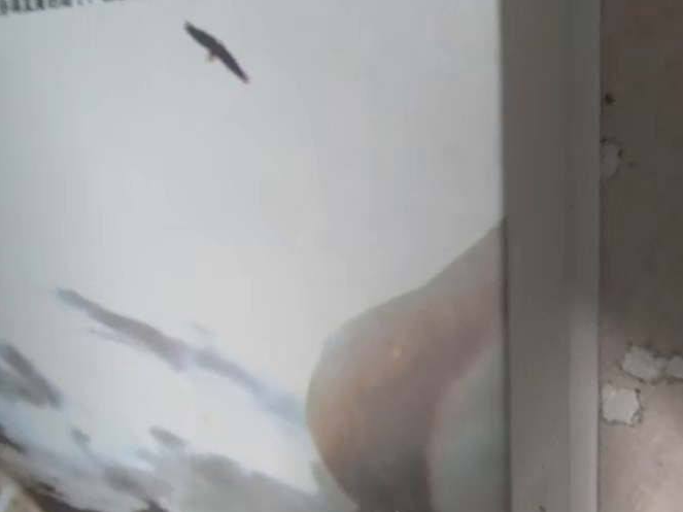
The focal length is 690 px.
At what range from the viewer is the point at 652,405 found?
0.113 metres

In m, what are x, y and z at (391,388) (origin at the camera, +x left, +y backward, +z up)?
(-0.008, -0.097, -0.018)

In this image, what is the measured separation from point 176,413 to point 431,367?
52 mm

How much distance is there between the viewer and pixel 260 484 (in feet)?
0.383

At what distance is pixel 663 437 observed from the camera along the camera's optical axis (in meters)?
0.112

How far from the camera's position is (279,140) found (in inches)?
4.04

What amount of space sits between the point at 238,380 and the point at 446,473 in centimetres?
3.8

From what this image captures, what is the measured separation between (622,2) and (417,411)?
0.227 ft

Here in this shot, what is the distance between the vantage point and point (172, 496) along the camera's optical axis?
5.13 inches

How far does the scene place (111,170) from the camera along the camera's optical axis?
4.93 inches

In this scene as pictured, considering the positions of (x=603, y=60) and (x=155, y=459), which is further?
(x=155, y=459)

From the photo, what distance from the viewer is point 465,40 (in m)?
0.083

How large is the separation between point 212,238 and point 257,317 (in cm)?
1.3

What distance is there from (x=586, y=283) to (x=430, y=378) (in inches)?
1.60

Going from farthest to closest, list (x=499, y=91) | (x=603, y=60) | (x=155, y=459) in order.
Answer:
1. (x=155, y=459)
2. (x=603, y=60)
3. (x=499, y=91)

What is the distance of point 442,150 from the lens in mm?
87

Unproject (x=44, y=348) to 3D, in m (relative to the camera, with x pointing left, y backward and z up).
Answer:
(0.052, -0.145, -0.017)

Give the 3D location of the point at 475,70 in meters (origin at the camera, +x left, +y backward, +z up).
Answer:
(-0.017, -0.083, 0.020)

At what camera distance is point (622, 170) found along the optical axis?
0.362 ft

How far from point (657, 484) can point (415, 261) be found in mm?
64

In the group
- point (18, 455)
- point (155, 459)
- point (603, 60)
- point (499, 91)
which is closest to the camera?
point (499, 91)

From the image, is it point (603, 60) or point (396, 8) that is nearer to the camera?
point (396, 8)
